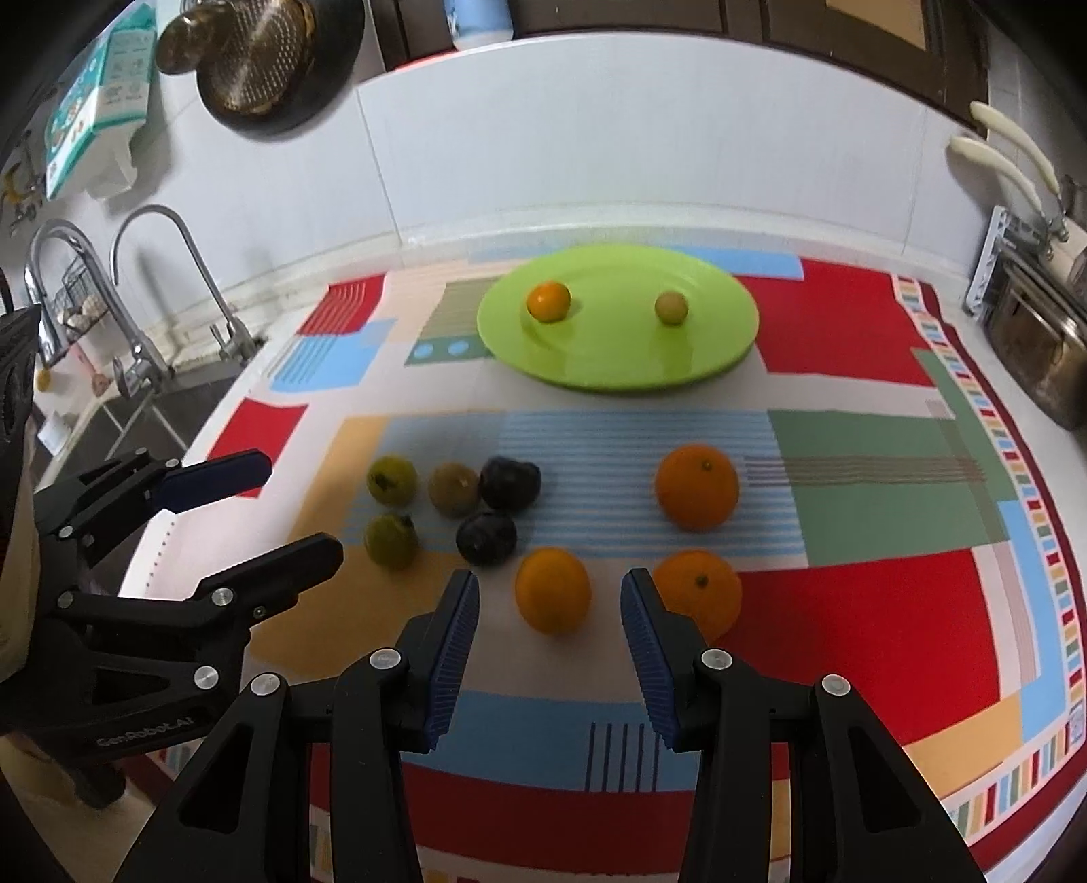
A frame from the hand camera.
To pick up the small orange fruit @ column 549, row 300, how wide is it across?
Best guess: 0.036 m.
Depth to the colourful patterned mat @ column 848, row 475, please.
Depth: 0.200 m.
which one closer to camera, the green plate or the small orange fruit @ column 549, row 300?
The green plate is the nearer one.
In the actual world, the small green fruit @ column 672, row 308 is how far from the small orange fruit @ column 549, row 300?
About 0.092 m, straight-line.
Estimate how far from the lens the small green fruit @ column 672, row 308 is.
About 0.282 m.
